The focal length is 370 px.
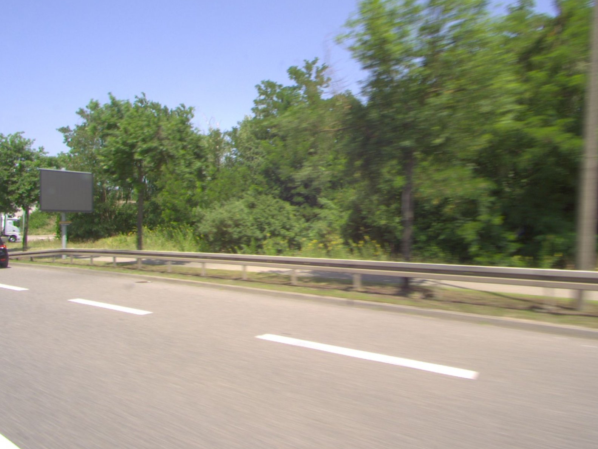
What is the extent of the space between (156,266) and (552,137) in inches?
578

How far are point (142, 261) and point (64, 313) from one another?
29.0 feet

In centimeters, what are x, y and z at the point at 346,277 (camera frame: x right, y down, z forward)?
(146, 159, 1137)

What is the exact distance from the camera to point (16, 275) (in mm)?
14595

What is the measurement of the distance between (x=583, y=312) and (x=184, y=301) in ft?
25.8

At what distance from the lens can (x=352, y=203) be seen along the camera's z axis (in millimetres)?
16330

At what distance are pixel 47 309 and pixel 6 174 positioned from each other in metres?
17.1

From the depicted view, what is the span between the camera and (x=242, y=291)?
1007cm

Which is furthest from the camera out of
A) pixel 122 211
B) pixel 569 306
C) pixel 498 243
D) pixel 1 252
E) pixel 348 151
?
pixel 122 211

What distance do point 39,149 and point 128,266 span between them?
13480 mm

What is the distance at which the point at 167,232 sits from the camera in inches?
1201

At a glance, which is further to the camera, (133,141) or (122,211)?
(122,211)

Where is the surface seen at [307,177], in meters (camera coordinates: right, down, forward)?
(0.22, -1.18, 9.79)

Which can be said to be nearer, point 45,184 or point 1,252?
point 1,252

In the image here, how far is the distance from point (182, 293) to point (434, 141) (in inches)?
284

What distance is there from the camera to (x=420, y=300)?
7.67 metres

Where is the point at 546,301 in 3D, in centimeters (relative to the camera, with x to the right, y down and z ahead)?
(497, 149, 721)

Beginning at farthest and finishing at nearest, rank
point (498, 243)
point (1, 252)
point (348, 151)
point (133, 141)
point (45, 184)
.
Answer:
point (45, 184) > point (1, 252) > point (133, 141) > point (498, 243) > point (348, 151)

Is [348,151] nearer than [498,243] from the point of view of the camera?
Yes

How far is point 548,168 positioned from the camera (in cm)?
1287

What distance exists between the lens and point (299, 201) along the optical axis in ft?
66.7

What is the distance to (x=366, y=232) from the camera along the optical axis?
1718cm

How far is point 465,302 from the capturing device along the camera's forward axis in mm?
7261
